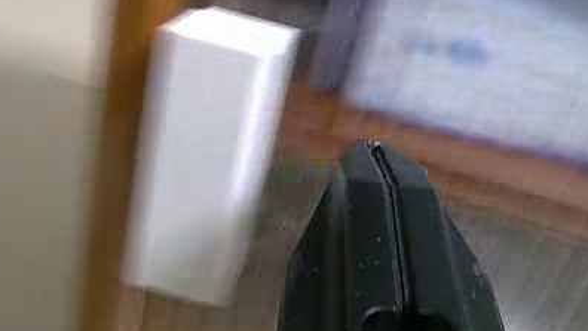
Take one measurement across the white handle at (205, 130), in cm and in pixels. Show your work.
Physical size ≈ 5.4 cm
Edge pixels: (167, 294), (234, 11)
Apparent size = sqrt((234 - 167)^2 + (294 - 11)^2) = 291 px
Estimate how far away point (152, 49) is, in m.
0.103
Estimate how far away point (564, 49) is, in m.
0.115
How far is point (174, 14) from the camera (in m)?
0.105
